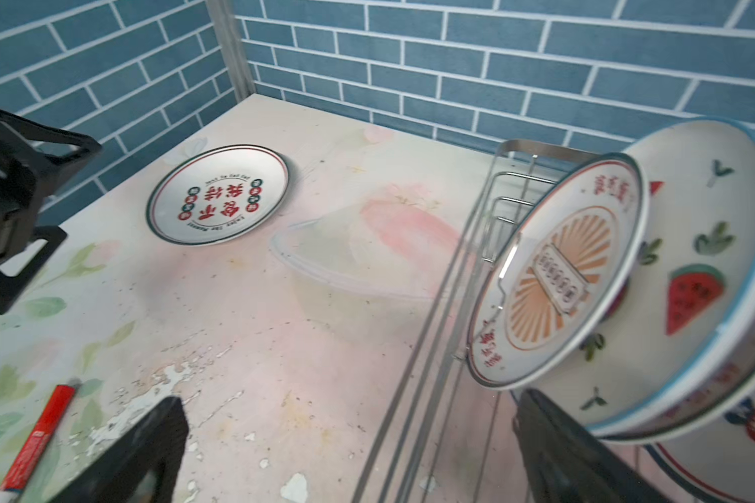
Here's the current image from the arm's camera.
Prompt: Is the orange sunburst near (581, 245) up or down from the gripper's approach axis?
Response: down

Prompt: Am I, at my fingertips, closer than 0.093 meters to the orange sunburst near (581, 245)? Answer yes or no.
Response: no

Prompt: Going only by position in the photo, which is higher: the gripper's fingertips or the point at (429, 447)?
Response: the gripper's fingertips

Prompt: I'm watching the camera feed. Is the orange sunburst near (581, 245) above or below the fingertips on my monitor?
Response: above

